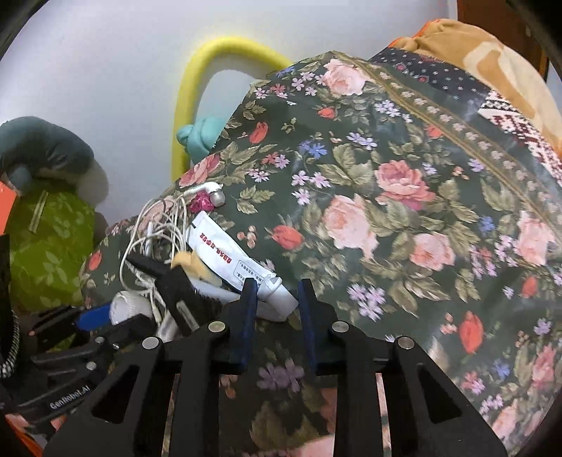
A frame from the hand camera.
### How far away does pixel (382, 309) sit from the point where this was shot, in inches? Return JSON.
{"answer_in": 4.7}

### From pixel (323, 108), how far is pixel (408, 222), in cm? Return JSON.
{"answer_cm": 14.5}

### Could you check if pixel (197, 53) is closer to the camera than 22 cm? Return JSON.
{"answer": false}

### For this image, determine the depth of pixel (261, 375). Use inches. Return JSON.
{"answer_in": 4.4}

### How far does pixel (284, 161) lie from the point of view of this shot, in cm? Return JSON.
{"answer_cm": 17.4}

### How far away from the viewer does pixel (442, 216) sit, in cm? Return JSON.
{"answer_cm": 13.6}

